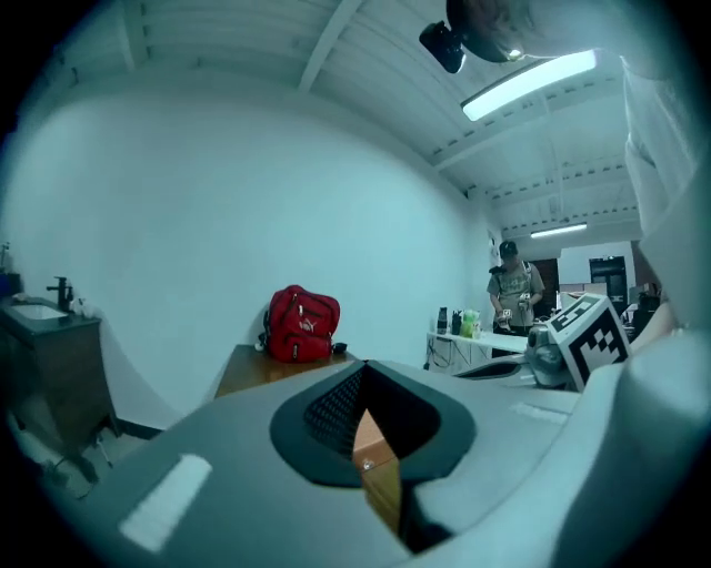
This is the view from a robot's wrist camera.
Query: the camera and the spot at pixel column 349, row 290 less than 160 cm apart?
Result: Yes
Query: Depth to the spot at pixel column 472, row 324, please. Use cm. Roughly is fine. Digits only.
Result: 120
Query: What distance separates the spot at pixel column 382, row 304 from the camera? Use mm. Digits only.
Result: 1210
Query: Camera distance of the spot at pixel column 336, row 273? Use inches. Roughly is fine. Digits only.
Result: 41
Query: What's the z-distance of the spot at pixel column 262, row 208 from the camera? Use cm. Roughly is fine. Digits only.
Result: 81
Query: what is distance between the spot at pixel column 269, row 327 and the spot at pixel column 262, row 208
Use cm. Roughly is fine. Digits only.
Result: 65
